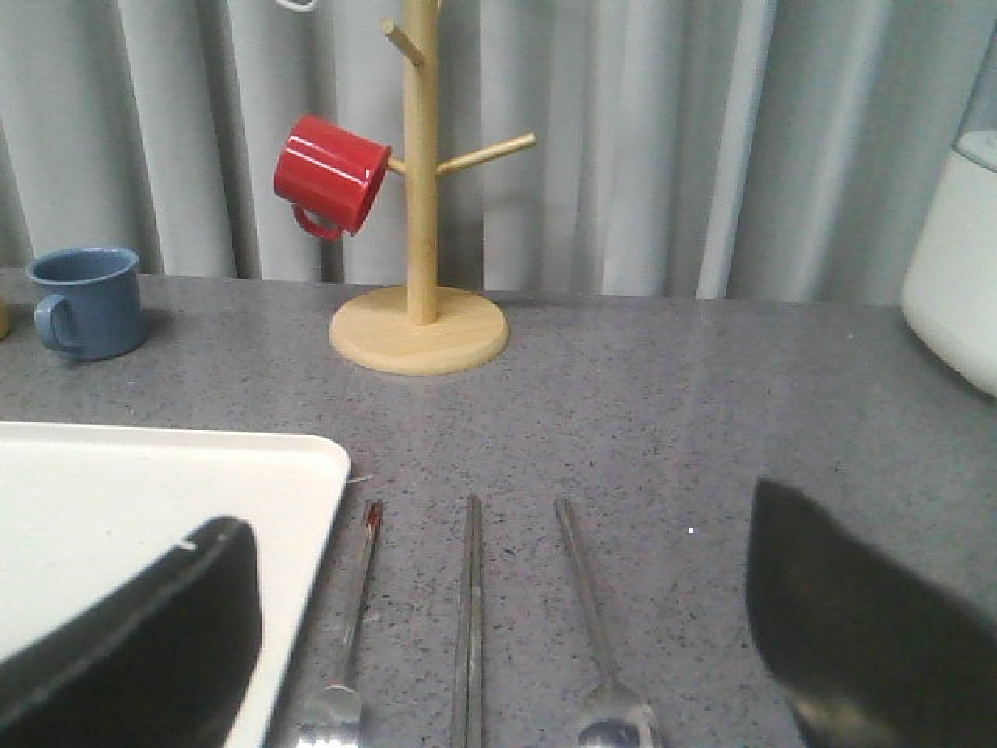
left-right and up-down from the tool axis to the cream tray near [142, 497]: left by 20.7 centimetres; down by 16.1 centimetres
